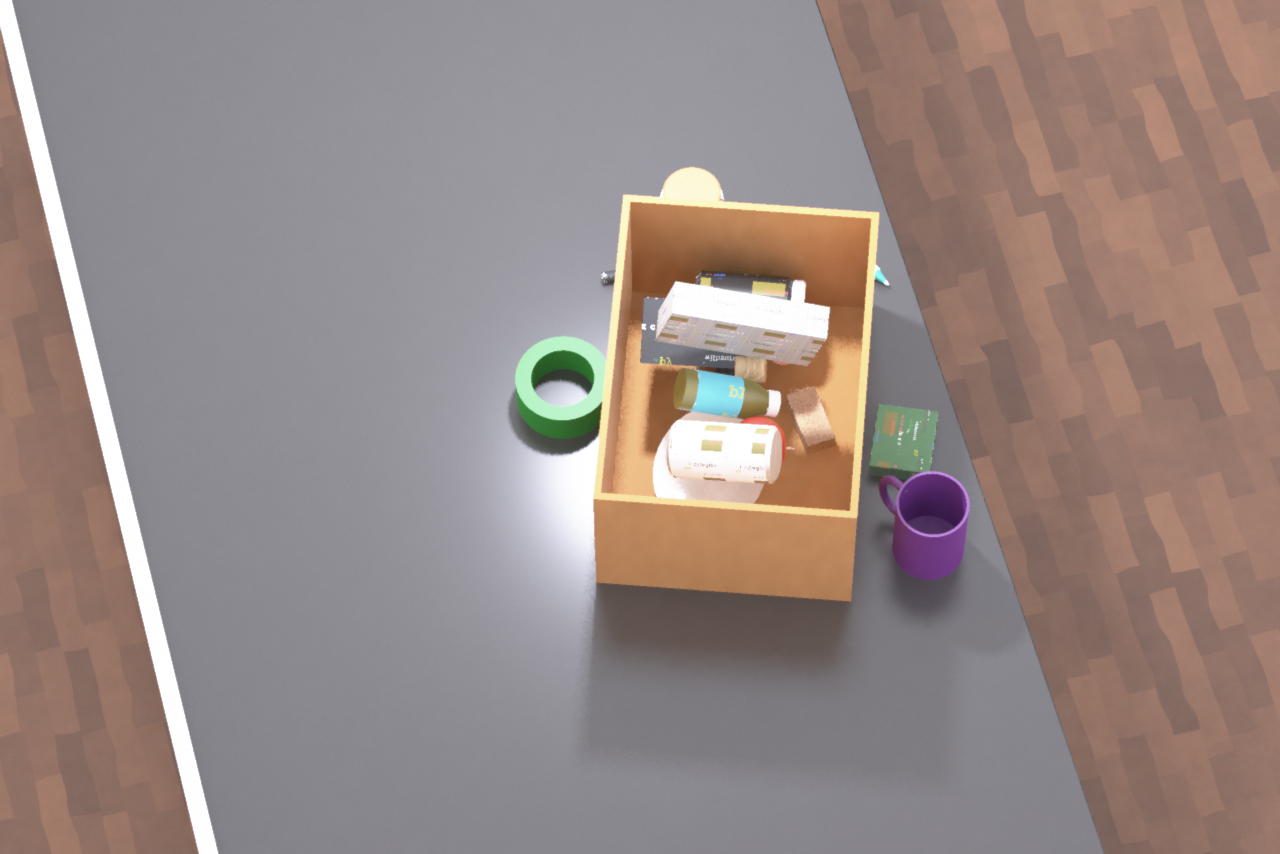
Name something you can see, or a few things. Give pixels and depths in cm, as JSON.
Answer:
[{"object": "bottle", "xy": [723, 395], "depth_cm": 531.4}, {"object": "can", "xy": [724, 452], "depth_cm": 524.2}]

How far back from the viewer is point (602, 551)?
533.5cm

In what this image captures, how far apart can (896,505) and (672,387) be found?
0.355m

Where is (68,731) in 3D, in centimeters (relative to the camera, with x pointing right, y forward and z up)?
(-75.3, 606.2, -40.1)

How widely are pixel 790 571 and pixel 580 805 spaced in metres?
0.365

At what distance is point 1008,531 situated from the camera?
243.48 inches

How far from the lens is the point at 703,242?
17.931 ft

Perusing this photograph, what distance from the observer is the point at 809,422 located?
17.967 ft

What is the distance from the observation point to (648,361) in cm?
540.2

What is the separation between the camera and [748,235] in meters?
5.441

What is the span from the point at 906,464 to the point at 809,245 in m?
0.284

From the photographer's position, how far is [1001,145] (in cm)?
646.2

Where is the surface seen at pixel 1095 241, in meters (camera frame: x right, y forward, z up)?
(0.632, 6.390, 0.258)

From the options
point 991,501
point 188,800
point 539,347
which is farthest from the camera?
point 991,501

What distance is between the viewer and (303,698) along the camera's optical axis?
5345 mm

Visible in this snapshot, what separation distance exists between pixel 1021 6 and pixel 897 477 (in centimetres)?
130.7

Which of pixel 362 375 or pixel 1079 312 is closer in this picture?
pixel 362 375

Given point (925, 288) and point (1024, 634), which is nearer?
point (1024, 634)
